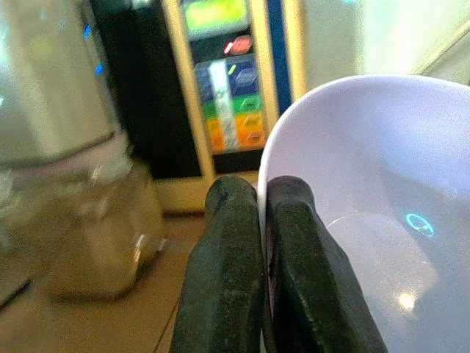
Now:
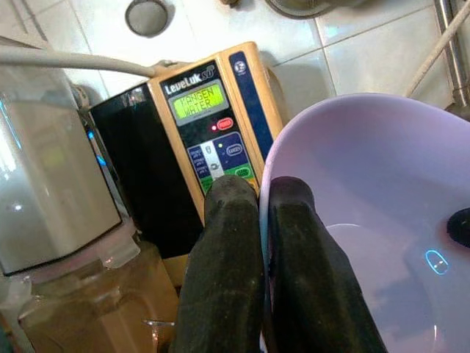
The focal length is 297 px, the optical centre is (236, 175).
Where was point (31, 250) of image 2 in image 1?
[12, 148]
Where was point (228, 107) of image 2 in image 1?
[248, 25]
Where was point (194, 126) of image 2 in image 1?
[205, 44]
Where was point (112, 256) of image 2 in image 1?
[100, 169]
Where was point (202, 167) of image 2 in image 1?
[206, 93]
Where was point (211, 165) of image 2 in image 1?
[216, 94]
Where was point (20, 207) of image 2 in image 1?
[2, 98]
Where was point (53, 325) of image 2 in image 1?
[35, 228]
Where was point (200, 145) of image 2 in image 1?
[209, 68]
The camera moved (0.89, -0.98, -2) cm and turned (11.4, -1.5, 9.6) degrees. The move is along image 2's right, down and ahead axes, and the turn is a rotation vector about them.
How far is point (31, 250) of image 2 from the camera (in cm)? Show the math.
Match in image 1: (12, 148)
Lens distortion: small
Corrected for the turn = (12, 148) rotated by (-11.4, 1.5, -9.6) degrees = (24, 244)
Parallax in x = 24 − 31 = -7 px, too small to triangulate
Estimated depth ≈ 25.6 cm
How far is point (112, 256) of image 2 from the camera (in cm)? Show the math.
Match in image 1: (100, 169)
Lens distortion: small
Corrected for the turn = (100, 169) rotated by (-11.4, 1.5, -9.6) degrees = (112, 251)
Parallax in y = 251 − 256 = -5 px, too small to triangulate
Estimated depth ≈ 28.1 cm
